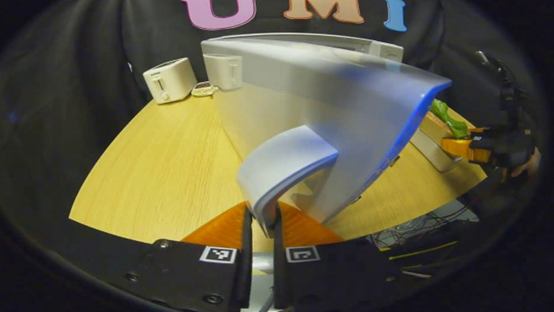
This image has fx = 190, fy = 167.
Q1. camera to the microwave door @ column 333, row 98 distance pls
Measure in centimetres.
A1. 8.4 cm

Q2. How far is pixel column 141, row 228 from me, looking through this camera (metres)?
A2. 0.227 m

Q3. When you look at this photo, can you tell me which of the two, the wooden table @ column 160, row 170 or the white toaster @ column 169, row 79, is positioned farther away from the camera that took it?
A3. The white toaster

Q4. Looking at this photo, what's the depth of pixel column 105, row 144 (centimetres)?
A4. 52.4 cm

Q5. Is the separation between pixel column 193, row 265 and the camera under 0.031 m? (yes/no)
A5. No

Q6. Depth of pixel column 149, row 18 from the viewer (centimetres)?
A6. 42.3 cm

